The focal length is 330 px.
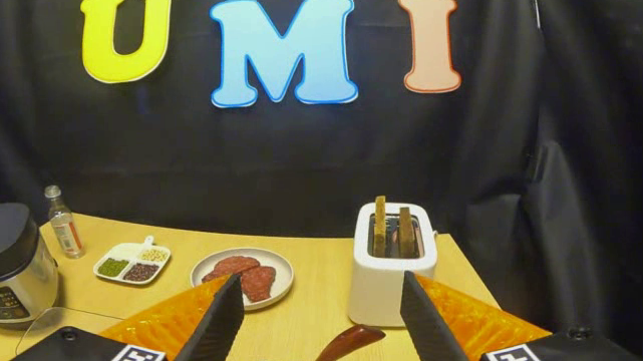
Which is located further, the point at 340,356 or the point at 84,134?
the point at 84,134

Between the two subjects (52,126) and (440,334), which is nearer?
(440,334)

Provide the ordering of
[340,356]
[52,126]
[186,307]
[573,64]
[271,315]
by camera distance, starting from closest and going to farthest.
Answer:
[186,307] → [340,356] → [271,315] → [573,64] → [52,126]

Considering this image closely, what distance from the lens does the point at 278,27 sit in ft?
2.29

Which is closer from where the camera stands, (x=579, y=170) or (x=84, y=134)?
(x=579, y=170)

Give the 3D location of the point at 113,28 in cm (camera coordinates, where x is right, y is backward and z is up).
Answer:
(-57.2, -64.6, 44.7)

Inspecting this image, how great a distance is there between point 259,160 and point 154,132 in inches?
11.63

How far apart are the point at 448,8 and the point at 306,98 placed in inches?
19.33

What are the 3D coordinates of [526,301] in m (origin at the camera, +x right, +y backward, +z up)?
(0.592, -0.745, -0.424)

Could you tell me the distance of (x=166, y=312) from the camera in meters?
0.10

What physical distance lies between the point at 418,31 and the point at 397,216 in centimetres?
55.6

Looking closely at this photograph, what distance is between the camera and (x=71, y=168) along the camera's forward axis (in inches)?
30.36

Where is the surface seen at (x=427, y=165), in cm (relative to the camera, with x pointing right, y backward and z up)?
(28.7, -83.8, 4.0)

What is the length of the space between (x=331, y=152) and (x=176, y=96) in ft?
1.42

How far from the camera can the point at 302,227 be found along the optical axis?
0.86m

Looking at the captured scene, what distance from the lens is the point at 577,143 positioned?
0.64 m

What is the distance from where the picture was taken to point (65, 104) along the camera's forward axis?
0.71m

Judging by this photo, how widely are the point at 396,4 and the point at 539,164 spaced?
0.64 metres

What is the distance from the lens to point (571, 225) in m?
0.65

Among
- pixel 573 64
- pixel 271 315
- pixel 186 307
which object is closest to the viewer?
pixel 186 307

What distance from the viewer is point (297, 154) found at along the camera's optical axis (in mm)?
801

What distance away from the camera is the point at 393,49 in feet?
2.42

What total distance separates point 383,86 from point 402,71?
69 millimetres
